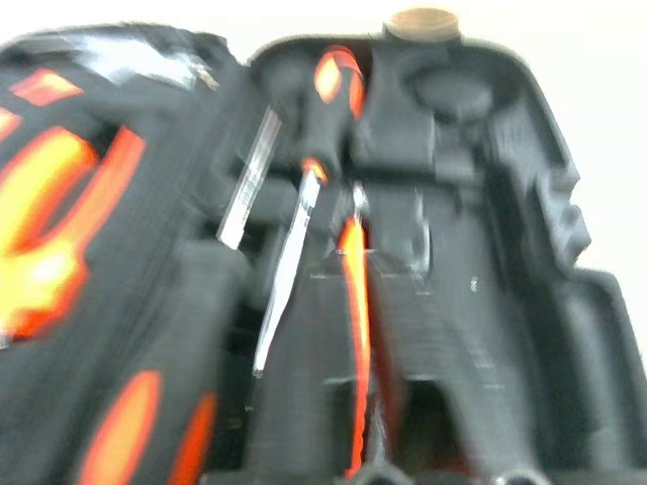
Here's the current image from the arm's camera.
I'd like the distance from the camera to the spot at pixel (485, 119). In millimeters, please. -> approximately 176 mm
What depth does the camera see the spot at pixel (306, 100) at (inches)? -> approximately 7.2 in
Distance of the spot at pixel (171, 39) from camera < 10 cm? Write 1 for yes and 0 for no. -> 0
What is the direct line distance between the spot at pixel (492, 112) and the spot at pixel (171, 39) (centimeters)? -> approximately 17.4 cm
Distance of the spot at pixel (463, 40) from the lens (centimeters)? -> approximately 20.5 cm
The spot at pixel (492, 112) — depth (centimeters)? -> approximately 17.8 cm
